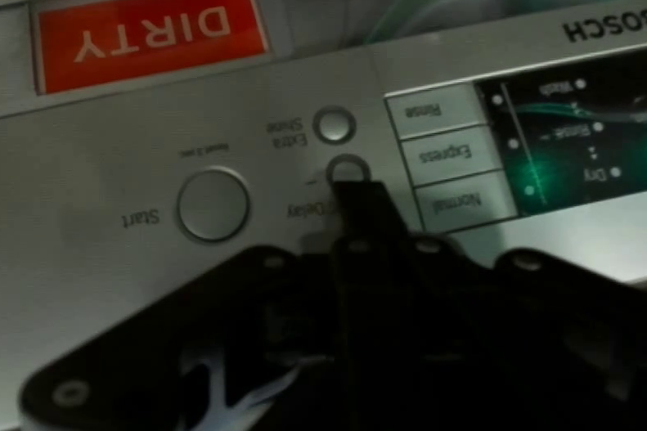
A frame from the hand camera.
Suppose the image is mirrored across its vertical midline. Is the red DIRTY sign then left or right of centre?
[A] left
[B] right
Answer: B
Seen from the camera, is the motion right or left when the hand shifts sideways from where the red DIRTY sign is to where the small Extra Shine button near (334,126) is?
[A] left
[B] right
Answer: B
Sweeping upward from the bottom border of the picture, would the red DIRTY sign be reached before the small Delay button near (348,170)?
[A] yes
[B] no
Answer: B
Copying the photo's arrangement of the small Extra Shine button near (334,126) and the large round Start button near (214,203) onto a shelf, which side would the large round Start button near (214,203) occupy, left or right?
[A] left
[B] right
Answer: A
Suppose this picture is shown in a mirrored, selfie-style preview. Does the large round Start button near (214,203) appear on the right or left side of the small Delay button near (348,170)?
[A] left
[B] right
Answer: B
